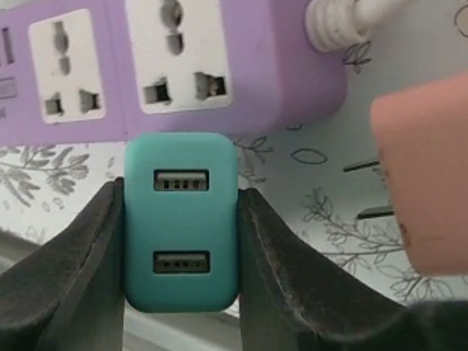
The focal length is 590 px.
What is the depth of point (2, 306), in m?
0.075
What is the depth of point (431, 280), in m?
0.151
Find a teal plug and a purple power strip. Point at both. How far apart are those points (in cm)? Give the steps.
Teal plug: pixel (181, 264), depth ≈ 12.9 cm
Purple power strip: pixel (187, 41), depth ≈ 15.3 cm
Difference in the image plane ≈ 5.2 cm
Depth difference = 15.3 − 12.9 = 2.4 cm
Distance = √(difference in the image plane² + depth difference²) = √(5.2² + 2.4²) = 5.7 cm
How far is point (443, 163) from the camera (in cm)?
11.8
